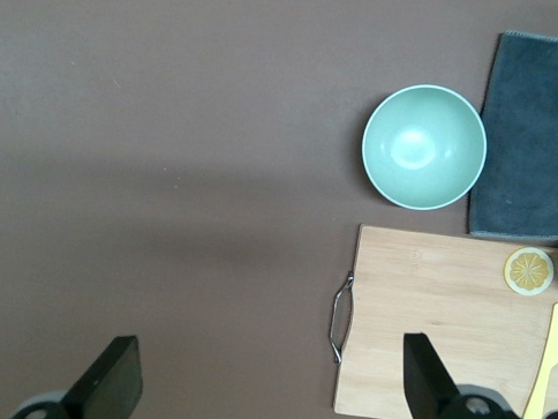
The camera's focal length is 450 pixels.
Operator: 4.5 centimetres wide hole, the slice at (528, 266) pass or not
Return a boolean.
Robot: false
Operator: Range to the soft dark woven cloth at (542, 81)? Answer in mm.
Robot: 514
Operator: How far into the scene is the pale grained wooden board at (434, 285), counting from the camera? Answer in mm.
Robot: 530
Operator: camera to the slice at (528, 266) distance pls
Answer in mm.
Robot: 527
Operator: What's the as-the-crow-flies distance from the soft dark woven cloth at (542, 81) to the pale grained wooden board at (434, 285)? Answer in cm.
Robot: 27.0
